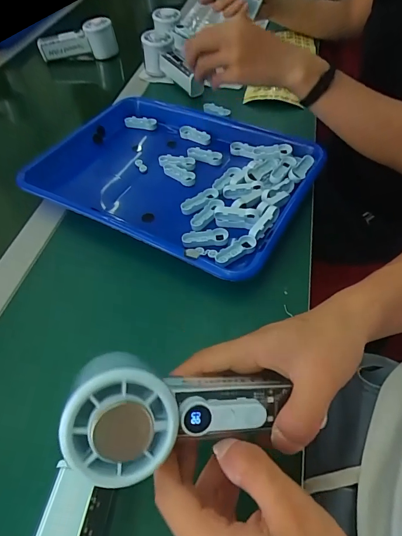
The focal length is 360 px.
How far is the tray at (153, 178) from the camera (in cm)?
44.2
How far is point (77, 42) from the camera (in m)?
0.611
